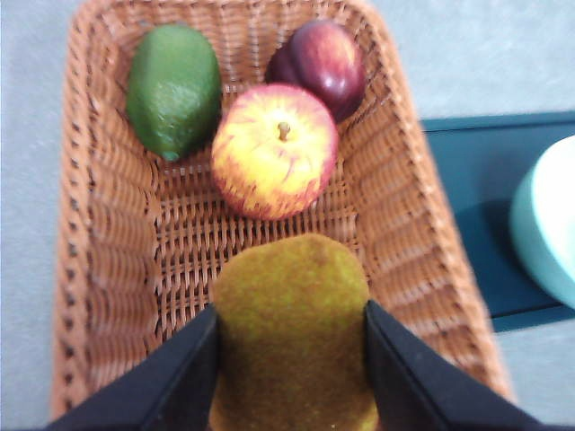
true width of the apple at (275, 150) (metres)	0.06
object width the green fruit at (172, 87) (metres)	0.05
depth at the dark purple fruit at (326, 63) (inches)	9
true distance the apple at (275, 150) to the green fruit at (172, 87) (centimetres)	7
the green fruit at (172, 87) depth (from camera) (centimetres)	23
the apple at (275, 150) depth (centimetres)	21
